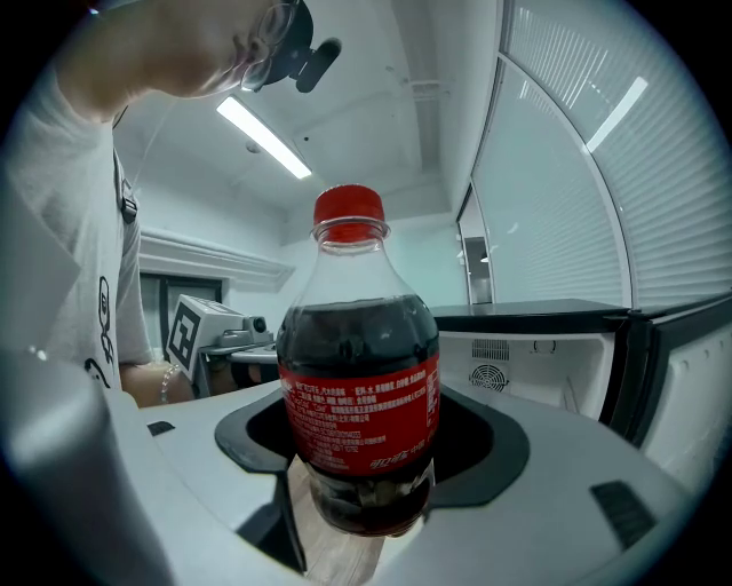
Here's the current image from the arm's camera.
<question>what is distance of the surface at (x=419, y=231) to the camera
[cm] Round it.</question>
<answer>232 cm.</answer>
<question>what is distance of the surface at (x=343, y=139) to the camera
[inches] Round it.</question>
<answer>70 in.</answer>
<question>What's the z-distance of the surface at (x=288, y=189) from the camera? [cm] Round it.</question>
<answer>248 cm.</answer>
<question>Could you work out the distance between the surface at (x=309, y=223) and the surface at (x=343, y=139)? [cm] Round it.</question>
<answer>152 cm.</answer>
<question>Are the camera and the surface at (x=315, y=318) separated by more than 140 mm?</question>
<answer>No.</answer>
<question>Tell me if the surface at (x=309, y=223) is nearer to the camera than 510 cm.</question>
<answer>Yes.</answer>
